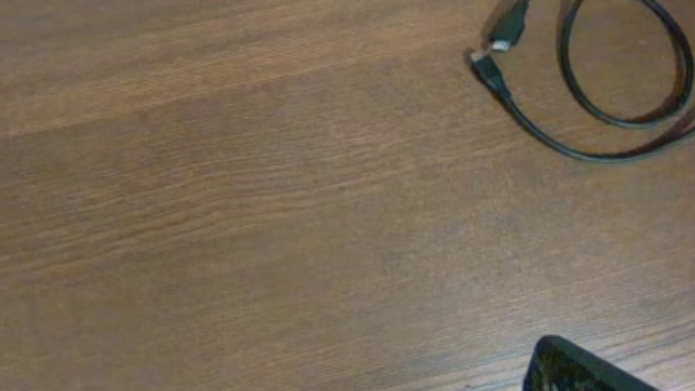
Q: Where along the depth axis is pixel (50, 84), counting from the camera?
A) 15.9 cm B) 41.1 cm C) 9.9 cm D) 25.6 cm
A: B
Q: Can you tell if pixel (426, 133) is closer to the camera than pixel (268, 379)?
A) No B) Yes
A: A
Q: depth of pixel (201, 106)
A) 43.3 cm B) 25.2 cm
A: A
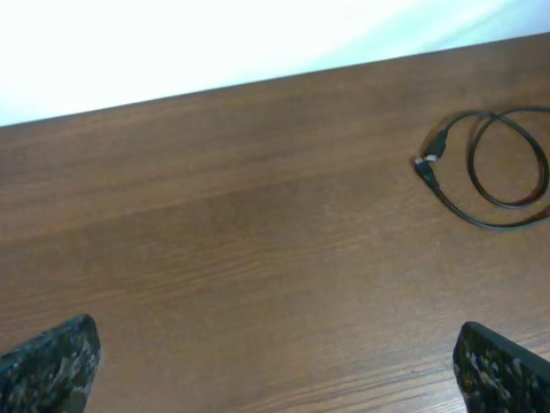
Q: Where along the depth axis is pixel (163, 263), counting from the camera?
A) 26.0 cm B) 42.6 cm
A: B
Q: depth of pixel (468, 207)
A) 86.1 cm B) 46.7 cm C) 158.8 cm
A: B
